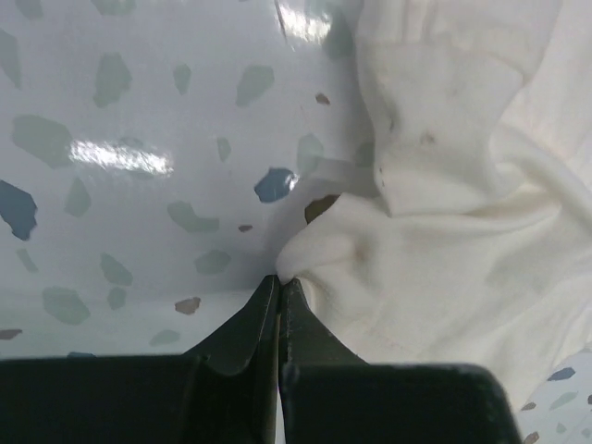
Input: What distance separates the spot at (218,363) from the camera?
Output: 6.8 centimeters
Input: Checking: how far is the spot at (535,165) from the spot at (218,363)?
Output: 13.7 centimeters
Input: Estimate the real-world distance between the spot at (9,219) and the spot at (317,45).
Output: 12.0 centimeters
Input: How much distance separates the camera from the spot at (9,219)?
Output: 12.3 centimeters
